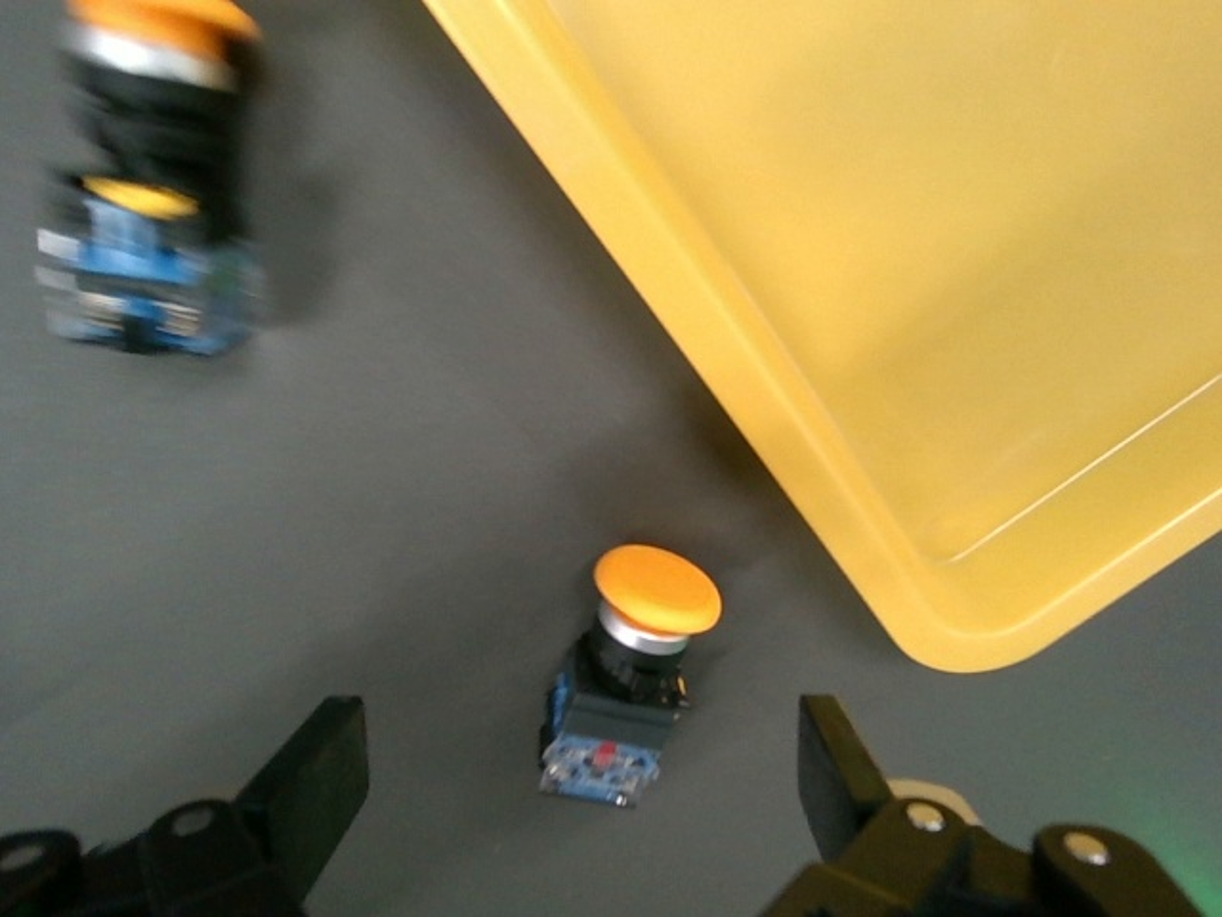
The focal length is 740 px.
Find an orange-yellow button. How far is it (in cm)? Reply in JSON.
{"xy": [659, 591], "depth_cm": 20.7}
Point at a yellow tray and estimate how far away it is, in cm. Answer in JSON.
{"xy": [919, 228], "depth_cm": 20.9}
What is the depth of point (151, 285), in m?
0.162
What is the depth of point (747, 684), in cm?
25.2
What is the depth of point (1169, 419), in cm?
23.1
